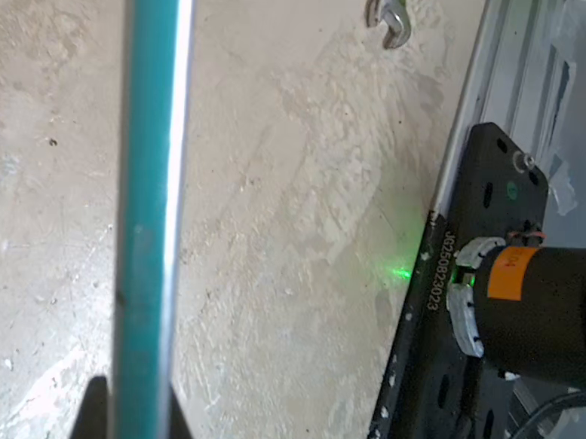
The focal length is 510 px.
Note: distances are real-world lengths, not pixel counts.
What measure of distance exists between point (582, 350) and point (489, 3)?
219 mm

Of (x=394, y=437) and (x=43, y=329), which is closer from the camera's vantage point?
(x=43, y=329)

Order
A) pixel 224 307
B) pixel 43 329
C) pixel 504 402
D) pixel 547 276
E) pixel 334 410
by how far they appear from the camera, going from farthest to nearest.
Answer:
pixel 504 402 > pixel 547 276 > pixel 334 410 > pixel 224 307 > pixel 43 329

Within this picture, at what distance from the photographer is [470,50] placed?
37.5 centimetres

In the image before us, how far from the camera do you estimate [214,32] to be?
9.20 inches

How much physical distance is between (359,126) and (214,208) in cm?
10.6

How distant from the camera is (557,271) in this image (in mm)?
302

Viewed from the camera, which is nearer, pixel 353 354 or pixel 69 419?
pixel 69 419

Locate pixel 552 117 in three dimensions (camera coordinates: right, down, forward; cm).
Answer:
(17.5, -7.4, 43.3)

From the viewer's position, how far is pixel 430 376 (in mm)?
312

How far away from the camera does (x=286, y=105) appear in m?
0.264

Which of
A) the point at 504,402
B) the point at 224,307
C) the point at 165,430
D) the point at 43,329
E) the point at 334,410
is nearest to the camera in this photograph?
the point at 165,430

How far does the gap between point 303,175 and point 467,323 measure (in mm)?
117

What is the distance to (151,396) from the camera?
0.208 feet

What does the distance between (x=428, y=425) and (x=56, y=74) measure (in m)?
0.247

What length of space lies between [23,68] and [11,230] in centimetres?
5.9

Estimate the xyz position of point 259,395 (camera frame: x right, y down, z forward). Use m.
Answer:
(-0.018, 0.072, 0.248)

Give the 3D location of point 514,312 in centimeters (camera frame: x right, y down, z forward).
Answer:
(10.0, 3.8, 30.7)

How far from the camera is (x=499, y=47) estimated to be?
0.396 m

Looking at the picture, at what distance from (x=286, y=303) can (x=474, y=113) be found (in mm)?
190

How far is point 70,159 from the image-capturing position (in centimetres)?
18.4

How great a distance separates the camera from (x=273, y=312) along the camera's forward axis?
25.5 cm

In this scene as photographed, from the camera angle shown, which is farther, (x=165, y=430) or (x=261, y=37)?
(x=261, y=37)
